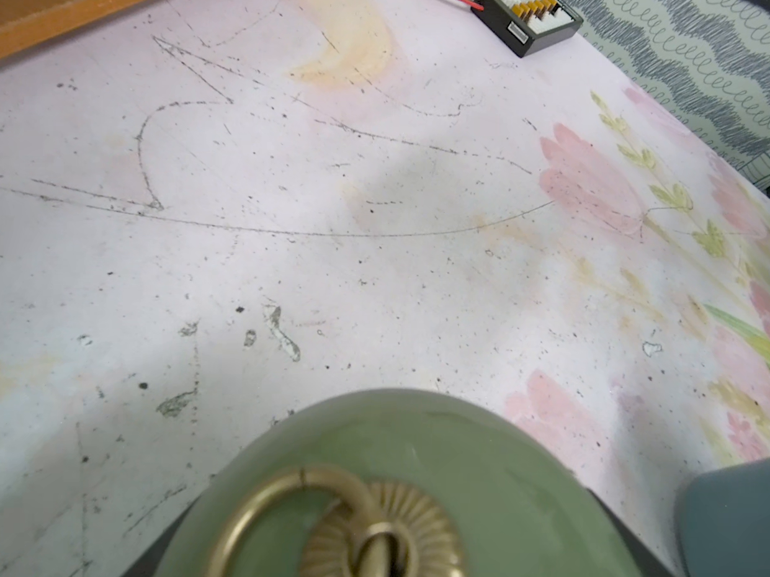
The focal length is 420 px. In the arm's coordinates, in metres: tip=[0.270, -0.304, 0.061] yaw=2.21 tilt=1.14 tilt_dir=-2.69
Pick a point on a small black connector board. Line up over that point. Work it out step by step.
Small black connector board: at (527, 17)
Where the gripper would land: (334, 541)
Gap right in the image ≈ 0.147 m
Gap up in the image ≈ 0.403 m
Image right, in the arm's axes = (cos(yaw), sin(yaw)) = (cos(2.21), sin(2.21)) = (-0.597, 0.803)
Image up, in the arm's axes = (-sin(yaw), cos(yaw)) = (-0.803, -0.597)
Move = gap right × image right + gap up × image up = 0.147 × (-0.597, 0.803) + 0.403 × (-0.803, -0.597) = (-0.411, -0.123) m
New position = tip + move = (0.270, -0.304) + (-0.411, -0.123) = (-0.141, -0.427) m
Length of the move = √((-0.411)² + (-0.123)²) = 0.429 m
Already lined up (within 0.02 m)? 0.429 ≥ 0.02, so no
